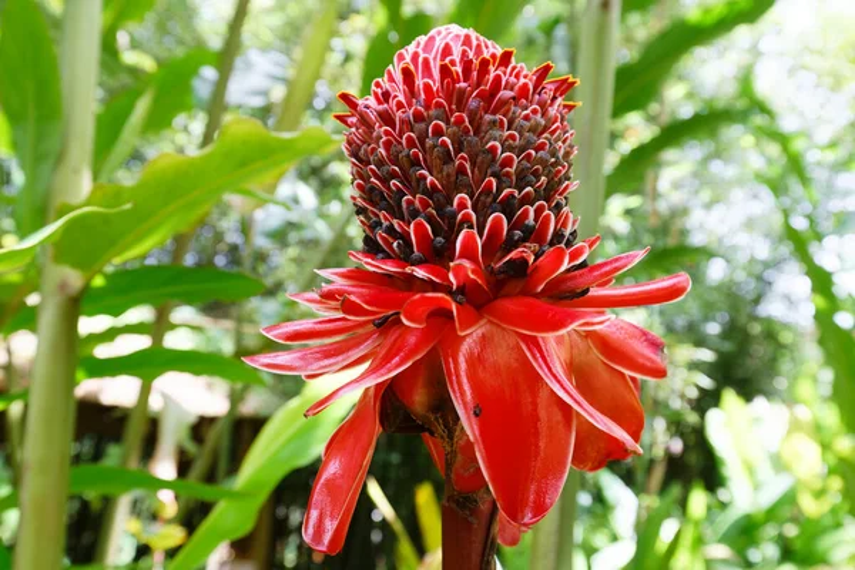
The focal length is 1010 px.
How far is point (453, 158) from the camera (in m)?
0.347
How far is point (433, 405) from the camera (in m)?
0.319
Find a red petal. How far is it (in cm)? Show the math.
Position in the image: (510, 421)
Opposite edges: (473, 332), (546, 512)
Size in pixels = √((546 - 473)² + (512 - 332)²) = 194 px
Physical size ≈ 5.7 cm
Depth = focal length × physical size / size in pixels = 1010 × 5.7 / 194 = 29.7 cm
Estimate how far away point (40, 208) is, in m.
0.572
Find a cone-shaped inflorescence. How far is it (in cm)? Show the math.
Position in the image: (462, 154)
Opposite edges: (385, 77), (567, 245)
Size in pixels = √((567 - 385)² + (245 - 77)²) = 248 px
Physical size ≈ 8.6 cm
Depth = focal length × physical size / size in pixels = 1010 × 8.6 / 248 = 35.0 cm
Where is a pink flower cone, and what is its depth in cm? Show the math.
Position in the image: (473, 291)
Opposite edges: (452, 26), (503, 539)
Size in pixels = √((503 - 452)² + (539 - 26)²) = 516 px
Physical size ≈ 17.3 cm
Depth = focal length × physical size / size in pixels = 1010 × 17.3 / 516 = 33.9 cm
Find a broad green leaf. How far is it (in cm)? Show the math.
Position in the image: (181, 193)
Opposite edges: (56, 258), (321, 130)
Size in pixels = √((321 - 56)² + (258 - 130)²) = 294 px
Physical size ≈ 15.0 cm
Depth = focal length × physical size / size in pixels = 1010 × 15.0 / 294 = 51.5 cm
